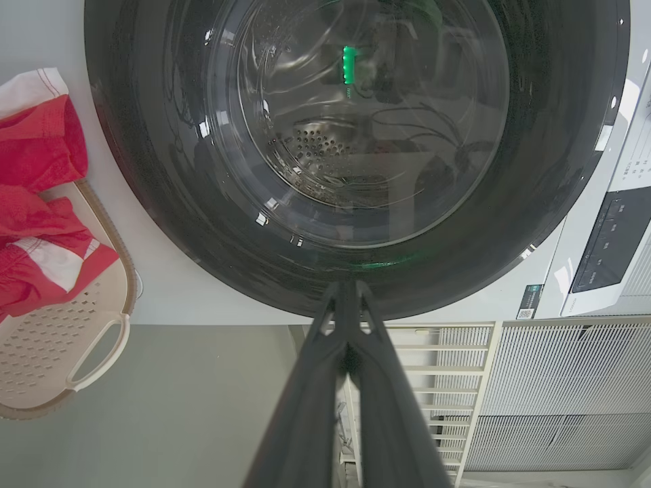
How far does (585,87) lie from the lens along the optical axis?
10.43 inches

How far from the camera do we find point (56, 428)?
20.11 inches

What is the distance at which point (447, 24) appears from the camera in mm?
307

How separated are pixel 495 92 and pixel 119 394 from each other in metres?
0.798

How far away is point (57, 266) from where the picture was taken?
1.090 ft

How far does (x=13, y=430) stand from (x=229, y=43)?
22.91 inches

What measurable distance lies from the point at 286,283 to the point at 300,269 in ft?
0.086

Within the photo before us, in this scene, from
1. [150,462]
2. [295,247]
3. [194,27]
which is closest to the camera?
[194,27]

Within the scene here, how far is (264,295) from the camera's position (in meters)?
0.427

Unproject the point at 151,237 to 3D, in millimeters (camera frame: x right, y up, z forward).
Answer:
(-228, 8, 443)

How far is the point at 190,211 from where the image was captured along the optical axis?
39.6 cm

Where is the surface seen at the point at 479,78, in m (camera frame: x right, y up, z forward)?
(0.153, 0.165, 0.320)

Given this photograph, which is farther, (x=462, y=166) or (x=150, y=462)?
(x=150, y=462)

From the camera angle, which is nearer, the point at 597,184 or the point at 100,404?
the point at 597,184

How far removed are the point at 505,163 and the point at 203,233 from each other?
0.349 m

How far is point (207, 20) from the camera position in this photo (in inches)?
12.51

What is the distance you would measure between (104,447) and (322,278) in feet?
1.840

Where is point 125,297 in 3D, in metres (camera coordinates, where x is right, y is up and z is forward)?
(-0.282, -0.077, 0.472)

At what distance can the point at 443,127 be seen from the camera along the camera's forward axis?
360 mm

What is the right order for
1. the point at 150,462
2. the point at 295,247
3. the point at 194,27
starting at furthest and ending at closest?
the point at 150,462 > the point at 295,247 > the point at 194,27

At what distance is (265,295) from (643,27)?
46.8 centimetres

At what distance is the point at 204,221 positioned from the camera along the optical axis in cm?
40.3
